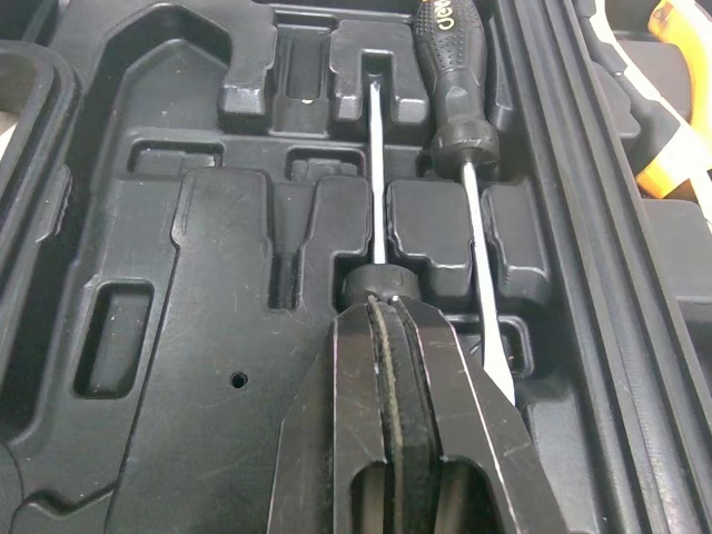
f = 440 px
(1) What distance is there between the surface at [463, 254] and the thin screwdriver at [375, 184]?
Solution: That's roughly 33 millimeters.
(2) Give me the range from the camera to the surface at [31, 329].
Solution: About 104 millimeters.
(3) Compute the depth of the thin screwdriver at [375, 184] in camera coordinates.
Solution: 128 millimeters, roughly.
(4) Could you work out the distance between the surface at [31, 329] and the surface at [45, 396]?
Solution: It comes to 16 millimeters.
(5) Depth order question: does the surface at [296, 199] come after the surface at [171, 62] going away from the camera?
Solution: No.
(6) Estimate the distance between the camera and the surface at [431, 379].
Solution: Roughly 67 millimeters from the viewpoint.
